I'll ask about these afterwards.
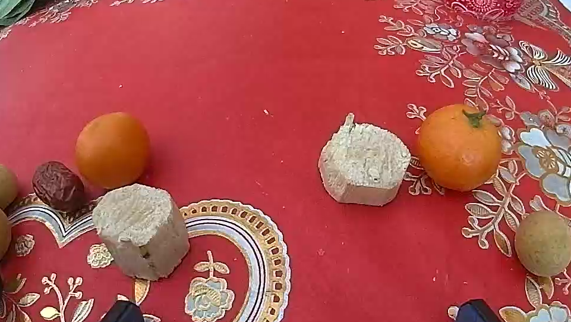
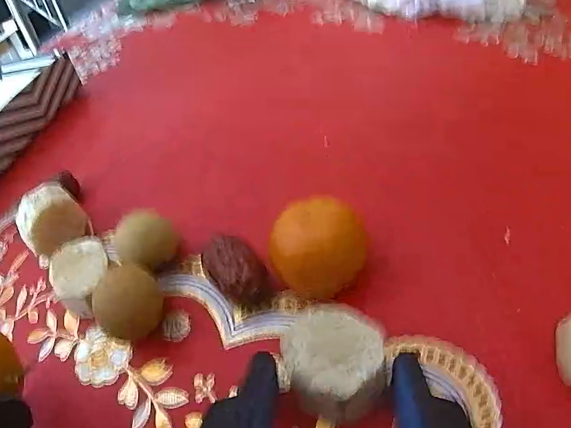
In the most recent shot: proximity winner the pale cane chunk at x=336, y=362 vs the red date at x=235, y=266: pale cane chunk
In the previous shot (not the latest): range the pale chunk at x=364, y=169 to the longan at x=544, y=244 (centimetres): 7.2
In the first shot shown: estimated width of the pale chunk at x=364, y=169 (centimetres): 3.2
